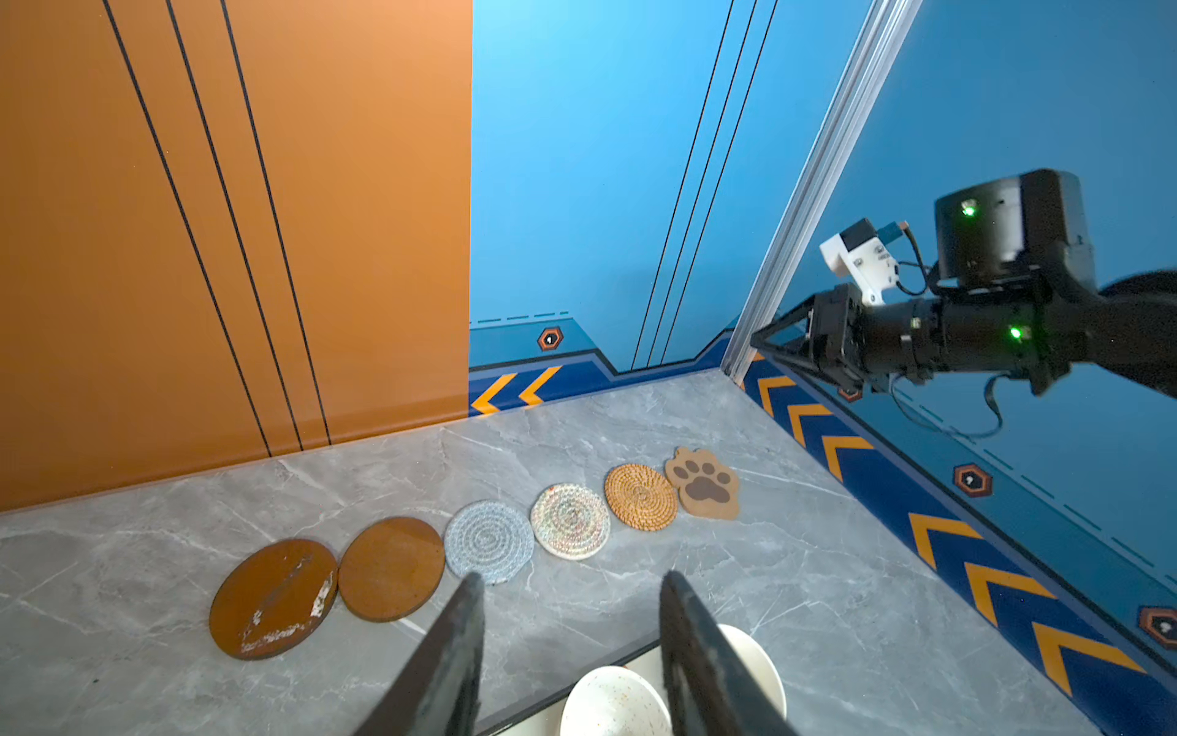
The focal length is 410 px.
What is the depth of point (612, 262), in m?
0.65
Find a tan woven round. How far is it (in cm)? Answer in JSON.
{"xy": [639, 496], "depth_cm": 59.5}
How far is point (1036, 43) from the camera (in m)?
0.49
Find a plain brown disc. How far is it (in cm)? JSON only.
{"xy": [391, 567], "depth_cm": 46.0}
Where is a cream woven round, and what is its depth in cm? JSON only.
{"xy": [571, 522], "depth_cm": 54.5}
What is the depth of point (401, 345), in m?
0.57
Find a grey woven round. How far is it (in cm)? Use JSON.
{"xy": [490, 541], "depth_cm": 50.5}
